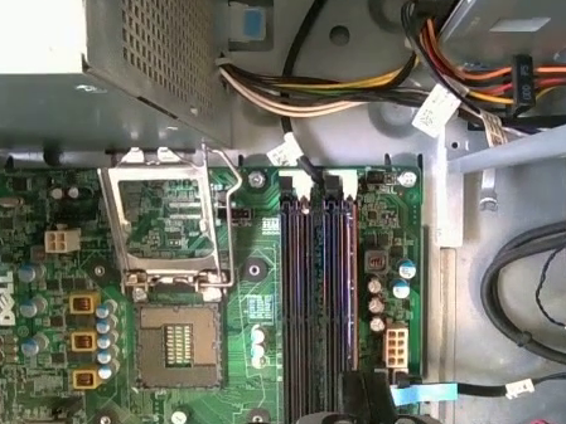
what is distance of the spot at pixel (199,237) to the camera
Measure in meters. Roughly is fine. 0.24 m
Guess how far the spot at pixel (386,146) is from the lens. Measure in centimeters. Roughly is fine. 25 cm
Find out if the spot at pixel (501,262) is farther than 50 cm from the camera no
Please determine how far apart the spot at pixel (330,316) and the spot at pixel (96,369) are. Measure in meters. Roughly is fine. 0.12 m
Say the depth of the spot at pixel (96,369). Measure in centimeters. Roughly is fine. 25 cm
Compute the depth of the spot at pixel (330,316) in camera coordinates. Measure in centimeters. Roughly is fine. 23 cm
